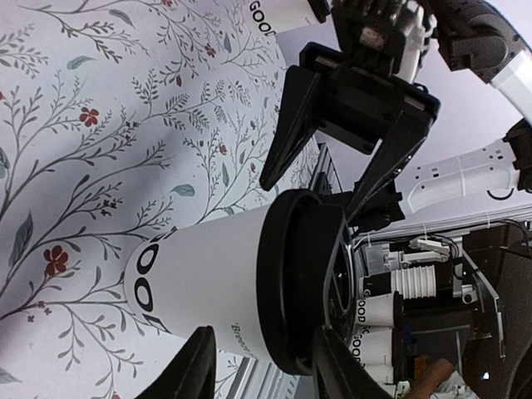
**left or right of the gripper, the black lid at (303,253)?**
right

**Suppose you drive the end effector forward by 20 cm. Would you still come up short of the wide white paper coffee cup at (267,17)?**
yes

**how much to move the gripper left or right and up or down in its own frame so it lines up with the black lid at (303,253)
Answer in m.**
0.014 m right; 0.025 m up

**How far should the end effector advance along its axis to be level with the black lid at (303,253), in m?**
0.020 m

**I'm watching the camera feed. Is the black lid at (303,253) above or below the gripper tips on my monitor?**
above

